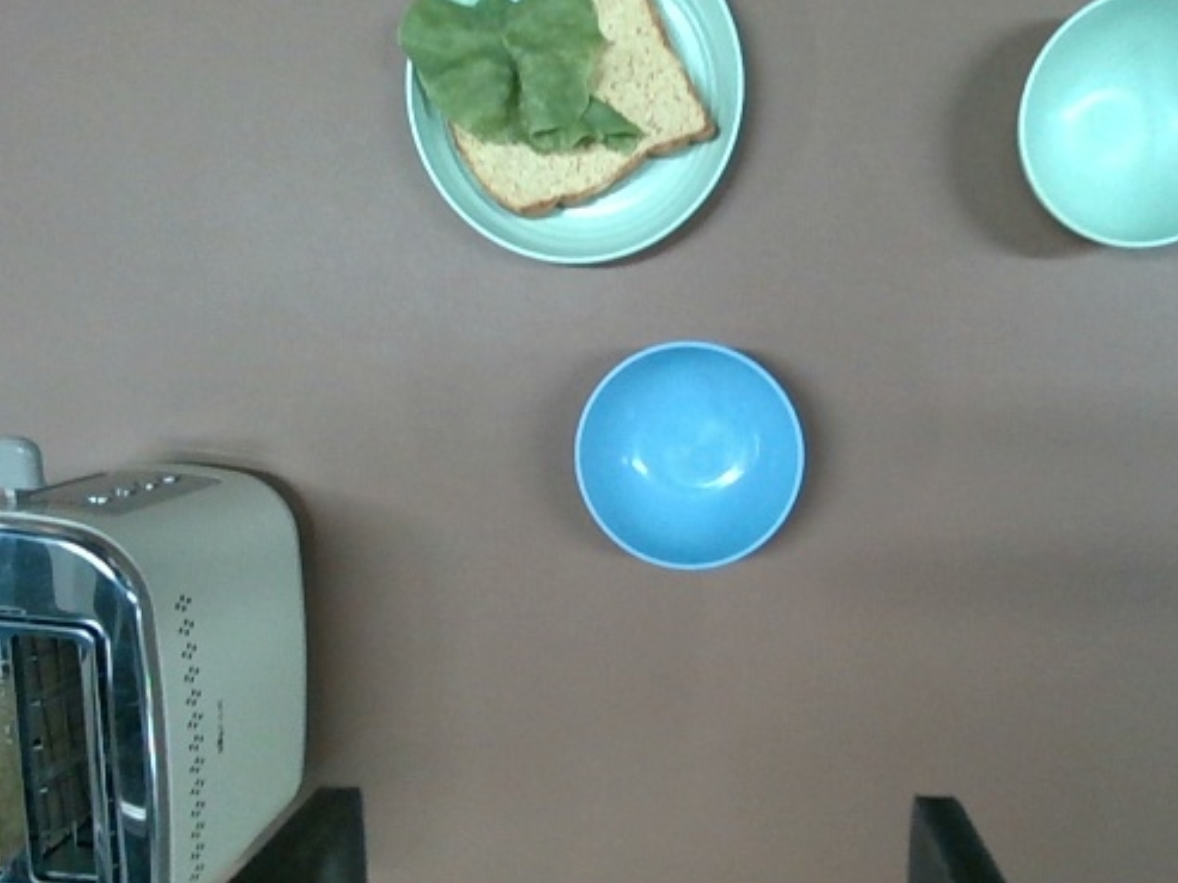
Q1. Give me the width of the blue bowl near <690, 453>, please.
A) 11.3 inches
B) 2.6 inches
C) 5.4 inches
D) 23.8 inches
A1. C

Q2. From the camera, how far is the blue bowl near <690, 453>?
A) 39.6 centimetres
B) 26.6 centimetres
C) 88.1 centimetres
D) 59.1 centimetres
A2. D

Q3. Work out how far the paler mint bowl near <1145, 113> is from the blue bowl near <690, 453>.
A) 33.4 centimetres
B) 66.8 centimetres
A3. A

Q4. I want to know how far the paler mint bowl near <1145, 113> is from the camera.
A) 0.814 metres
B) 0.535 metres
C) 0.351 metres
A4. B

